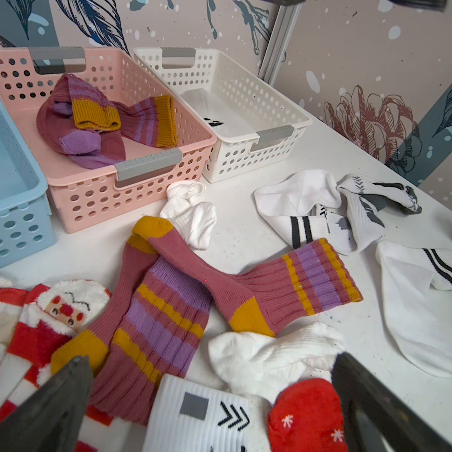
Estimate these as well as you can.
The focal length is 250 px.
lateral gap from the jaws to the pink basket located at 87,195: Left: 12.7 cm
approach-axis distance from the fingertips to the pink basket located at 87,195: 18.9 cm
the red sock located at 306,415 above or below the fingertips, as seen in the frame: Below
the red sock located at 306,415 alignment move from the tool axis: Right: 8.5 cm, down: 15.2 cm
